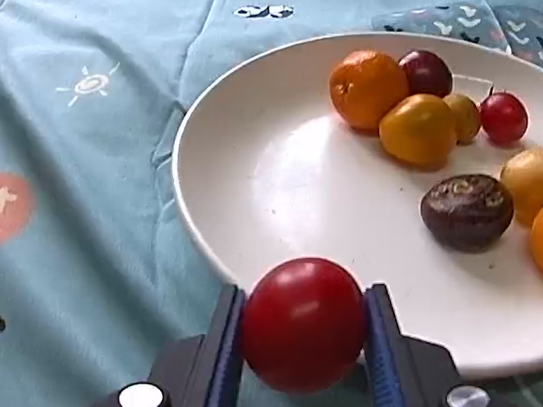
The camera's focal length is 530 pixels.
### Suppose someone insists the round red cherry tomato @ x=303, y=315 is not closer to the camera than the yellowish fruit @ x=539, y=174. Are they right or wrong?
Wrong.

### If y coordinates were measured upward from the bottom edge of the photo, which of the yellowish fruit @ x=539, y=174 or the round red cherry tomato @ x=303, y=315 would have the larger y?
The yellowish fruit.

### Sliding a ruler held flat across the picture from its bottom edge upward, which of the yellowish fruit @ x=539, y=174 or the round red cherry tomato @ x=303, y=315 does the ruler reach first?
The round red cherry tomato.

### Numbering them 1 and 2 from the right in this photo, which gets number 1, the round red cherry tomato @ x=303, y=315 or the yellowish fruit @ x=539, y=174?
The yellowish fruit.

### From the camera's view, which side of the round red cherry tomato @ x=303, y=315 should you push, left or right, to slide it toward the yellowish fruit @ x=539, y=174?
Left.

